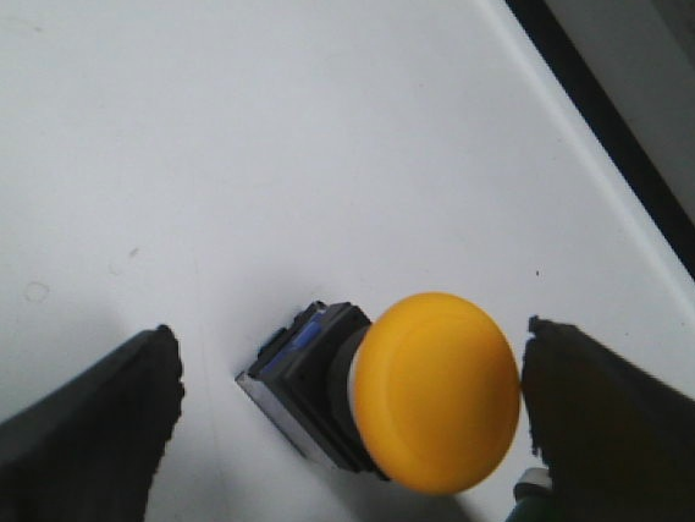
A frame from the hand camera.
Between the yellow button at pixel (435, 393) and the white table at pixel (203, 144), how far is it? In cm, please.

roughly 11.0 cm

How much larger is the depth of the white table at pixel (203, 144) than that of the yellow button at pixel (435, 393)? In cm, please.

Around 6.6 cm deeper.

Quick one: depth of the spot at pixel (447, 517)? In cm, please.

20.0 cm.

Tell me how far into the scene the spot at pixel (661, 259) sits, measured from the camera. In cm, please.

About 27.6 cm from the camera.

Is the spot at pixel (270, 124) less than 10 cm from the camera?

Nope

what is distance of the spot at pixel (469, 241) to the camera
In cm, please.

Its depth is about 22.8 cm.

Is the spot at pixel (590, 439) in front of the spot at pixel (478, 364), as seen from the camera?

Yep

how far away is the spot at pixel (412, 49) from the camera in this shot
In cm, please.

Approximately 23.2 cm.

